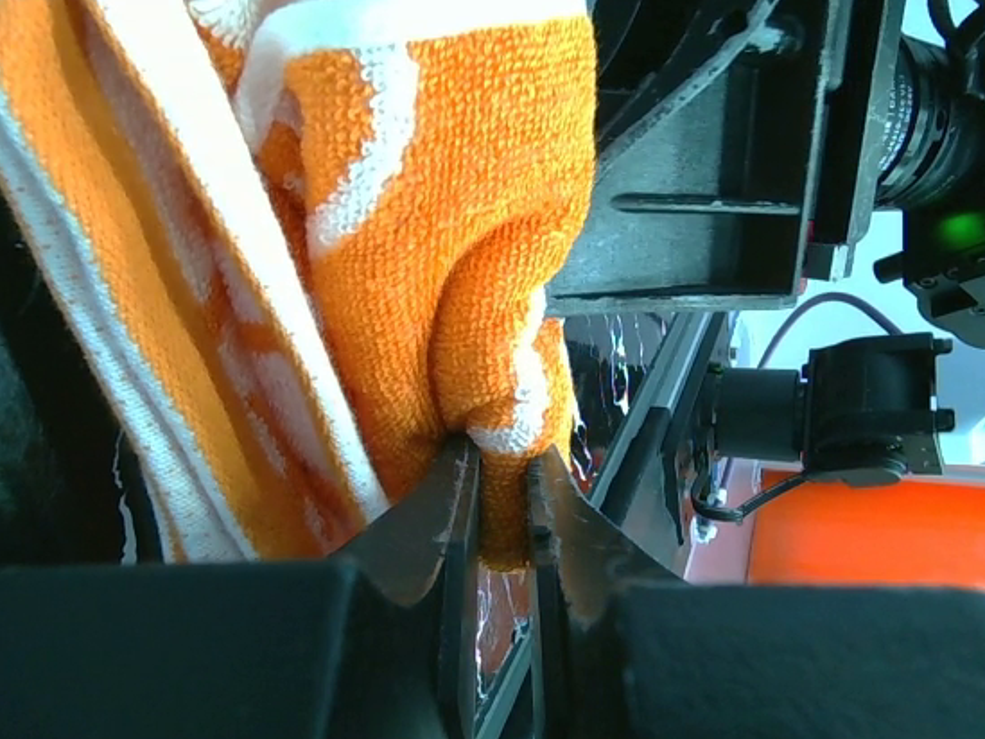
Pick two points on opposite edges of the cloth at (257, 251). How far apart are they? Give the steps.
Actual span ≈ 7.9 cm
Endpoints: (33, 251), (567, 251)
Span in the image = 567 - 33 = 534 px
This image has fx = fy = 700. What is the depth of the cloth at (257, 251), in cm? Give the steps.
Distance = focal length * actual span / span in the image = 700 * 7.9 / 534 = 10.4 cm
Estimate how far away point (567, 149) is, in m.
0.117
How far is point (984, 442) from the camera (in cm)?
38.1
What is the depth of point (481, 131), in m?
0.107
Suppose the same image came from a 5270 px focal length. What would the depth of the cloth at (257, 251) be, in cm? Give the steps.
Distance = focal length * actual span / span in the image = 5270 * 7.9 / 534 = 78.0 cm
